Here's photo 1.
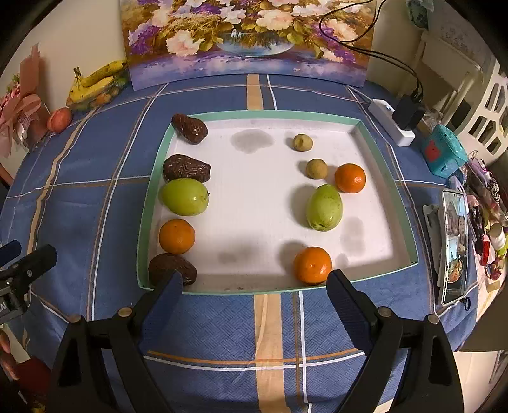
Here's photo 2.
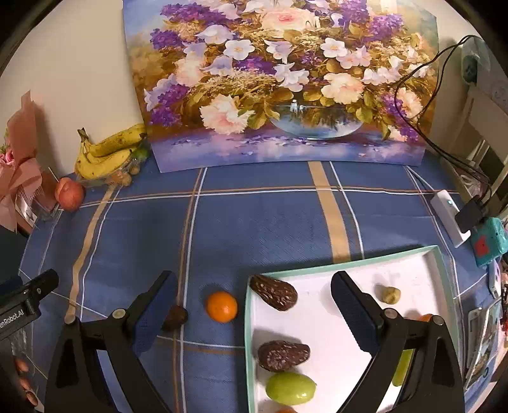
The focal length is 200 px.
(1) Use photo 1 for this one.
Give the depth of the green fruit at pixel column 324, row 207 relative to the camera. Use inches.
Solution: Roughly 6.9 inches
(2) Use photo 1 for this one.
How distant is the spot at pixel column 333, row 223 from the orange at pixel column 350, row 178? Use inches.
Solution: Roughly 2.5 inches
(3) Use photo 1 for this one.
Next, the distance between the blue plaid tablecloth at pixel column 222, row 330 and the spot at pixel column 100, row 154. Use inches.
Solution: Roughly 13.4 inches
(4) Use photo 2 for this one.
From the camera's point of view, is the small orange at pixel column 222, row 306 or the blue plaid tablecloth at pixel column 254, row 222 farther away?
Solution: The blue plaid tablecloth
